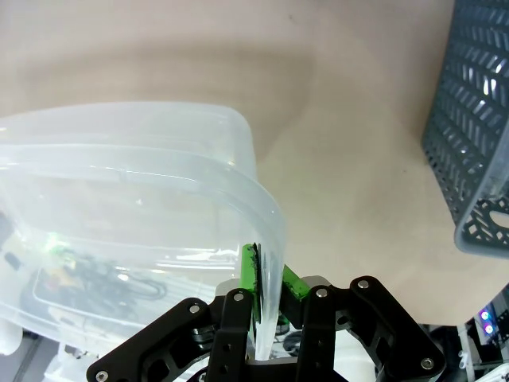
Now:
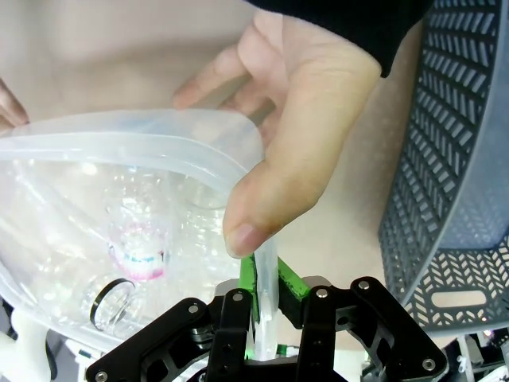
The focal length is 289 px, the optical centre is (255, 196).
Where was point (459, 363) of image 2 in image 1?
[460, 358]
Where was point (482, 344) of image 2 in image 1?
[482, 343]
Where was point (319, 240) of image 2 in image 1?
[355, 144]
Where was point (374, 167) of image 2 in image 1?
[421, 52]
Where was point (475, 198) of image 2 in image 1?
out of view
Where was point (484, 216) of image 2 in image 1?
out of view
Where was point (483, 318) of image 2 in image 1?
out of view
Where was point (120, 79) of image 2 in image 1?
out of view
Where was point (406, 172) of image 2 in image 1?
[457, 52]
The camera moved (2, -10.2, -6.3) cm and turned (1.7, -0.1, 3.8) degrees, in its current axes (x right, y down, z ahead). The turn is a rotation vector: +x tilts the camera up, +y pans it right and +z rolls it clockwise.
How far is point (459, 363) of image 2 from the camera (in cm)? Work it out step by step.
In image 1: (460, 358)
Lens distortion: too large to triangulate
Depth: about 113.6 cm
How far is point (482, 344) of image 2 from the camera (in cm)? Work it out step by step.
In image 1: (482, 343)
Lens distortion: too large to triangulate
Depth: about 130.4 cm
